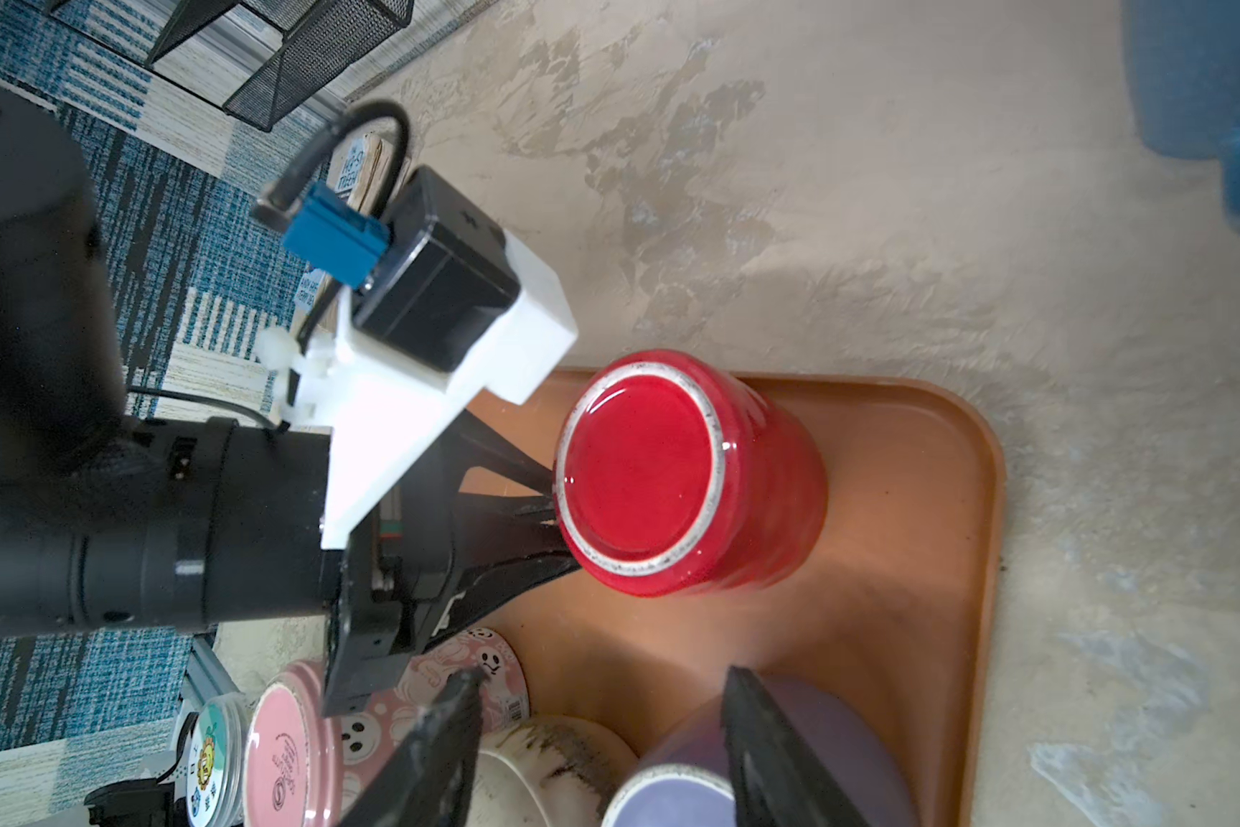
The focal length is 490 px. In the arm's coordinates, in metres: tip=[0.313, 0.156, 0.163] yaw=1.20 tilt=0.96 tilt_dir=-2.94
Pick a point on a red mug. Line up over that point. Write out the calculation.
Red mug: pixel (667, 478)
Spot straight below the gripper: (805, 634)
Offset right in the picture ≈ -0.015 m
Offset up in the picture ≈ 0.051 m
Picture right, in the arm's axes = (cos(yaw), sin(yaw)) = (cos(1.20), sin(1.20)) = (0.362, 0.932)
Picture up, in the arm's axes = (-sin(yaw), cos(yaw)) = (-0.932, 0.362)
Move = offset right × picture right + offset up × picture up = -0.015 × (0.362, 0.932) + 0.051 × (-0.932, 0.362) = (-0.053, 0.004) m
New position = tip + move = (0.313, 0.156) + (-0.053, 0.004) = (0.260, 0.160) m
Length of the move = √((-0.053)² + 0.004²) = 0.053 m
Lined up already (within 0.02 m)? 0.053 ≥ 0.02, so no
